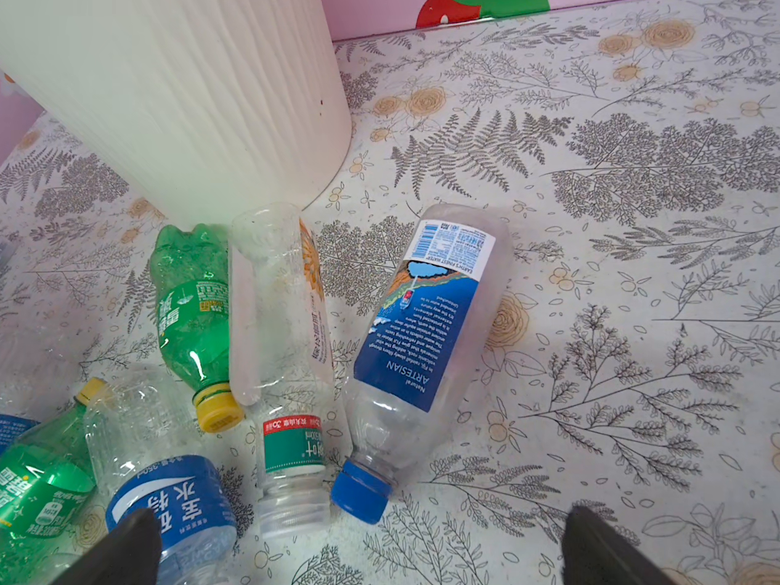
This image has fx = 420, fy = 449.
Operator: In the approach direction, what's the distance between the fingertips and the blue-capped bottle located at (424, 334)?
Robot: For the fingertips to be even with the blue-capped bottle located at (424, 334), the arm must advance 0.130 metres.
Operator: Is the blue-capped bottle located at (424, 334) leftwards compared to the claw? (Y/N)
Robot: N
Operator: To center the gripper on the white-capped bottle located at (174, 512), go left or right?
Robot: To bring the tool in line with the white-capped bottle located at (174, 512), nudge it left.
Operator: Is the white-capped bottle located at (174, 512) beyond where the jaws end up after a 0.051 metres advance along their pointing direction? (Y/N)
Robot: Y
